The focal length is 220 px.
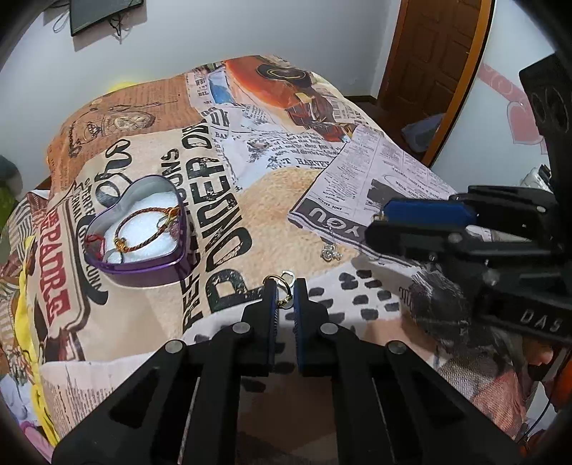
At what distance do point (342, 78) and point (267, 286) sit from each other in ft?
6.52

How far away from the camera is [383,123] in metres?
1.57

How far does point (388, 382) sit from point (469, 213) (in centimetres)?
9.9

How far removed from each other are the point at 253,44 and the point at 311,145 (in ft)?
4.15

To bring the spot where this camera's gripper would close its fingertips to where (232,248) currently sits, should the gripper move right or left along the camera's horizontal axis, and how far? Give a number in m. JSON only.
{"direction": "left", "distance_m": 0.037}

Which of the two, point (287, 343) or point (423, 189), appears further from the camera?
point (423, 189)

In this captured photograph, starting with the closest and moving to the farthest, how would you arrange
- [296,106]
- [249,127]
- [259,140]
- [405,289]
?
[405,289], [259,140], [249,127], [296,106]

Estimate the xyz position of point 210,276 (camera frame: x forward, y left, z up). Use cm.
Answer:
(13.5, 4.9, -3.0)

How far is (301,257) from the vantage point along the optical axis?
142 mm

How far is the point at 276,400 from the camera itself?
0.08 metres

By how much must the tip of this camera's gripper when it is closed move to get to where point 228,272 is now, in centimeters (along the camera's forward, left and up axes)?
(0.1, 3.6, 0.9)

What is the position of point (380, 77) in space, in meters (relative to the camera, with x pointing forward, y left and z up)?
(1.572, -0.890, 1.447)

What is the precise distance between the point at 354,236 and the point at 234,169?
0.501 feet

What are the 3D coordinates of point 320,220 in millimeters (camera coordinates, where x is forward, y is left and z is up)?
(171, -27, 8)

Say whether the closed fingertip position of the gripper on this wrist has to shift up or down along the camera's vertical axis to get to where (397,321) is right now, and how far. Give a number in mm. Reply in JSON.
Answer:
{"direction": "down", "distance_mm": 19}

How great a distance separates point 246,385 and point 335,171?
22.1cm

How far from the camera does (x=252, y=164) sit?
0.23 metres

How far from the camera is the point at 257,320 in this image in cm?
8.6

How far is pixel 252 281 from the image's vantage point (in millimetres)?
127

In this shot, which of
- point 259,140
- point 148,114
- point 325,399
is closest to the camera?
point 325,399

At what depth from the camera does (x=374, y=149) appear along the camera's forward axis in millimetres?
303

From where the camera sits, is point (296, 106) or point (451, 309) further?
point (296, 106)

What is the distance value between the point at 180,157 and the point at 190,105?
0.33 m

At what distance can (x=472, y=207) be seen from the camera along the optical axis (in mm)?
95

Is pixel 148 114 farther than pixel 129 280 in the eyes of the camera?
Yes

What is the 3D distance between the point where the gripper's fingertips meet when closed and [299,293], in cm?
2.6

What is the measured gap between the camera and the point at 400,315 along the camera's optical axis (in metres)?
0.11
